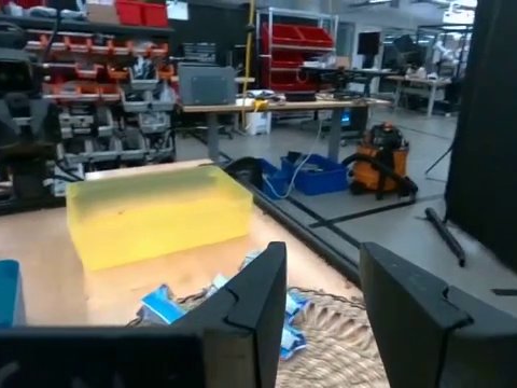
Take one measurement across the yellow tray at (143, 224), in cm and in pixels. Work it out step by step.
Physical size ~ 24.2 cm
Edges: (69, 228), (251, 204)
Apparent size = sqrt((251 - 69)**2 + (228 - 204)**2) = 184 px
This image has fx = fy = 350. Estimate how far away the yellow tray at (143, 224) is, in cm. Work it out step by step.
Distance from the camera = focal length * physical size / apparent size = 350 * 24.2 / 184 = 46.0 cm
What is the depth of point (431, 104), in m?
5.598
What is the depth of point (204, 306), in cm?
6.5
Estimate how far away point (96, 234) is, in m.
0.439
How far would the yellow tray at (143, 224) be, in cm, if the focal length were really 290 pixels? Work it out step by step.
Distance from the camera = focal length * physical size / apparent size = 290 * 24.2 / 184 = 38.1 cm
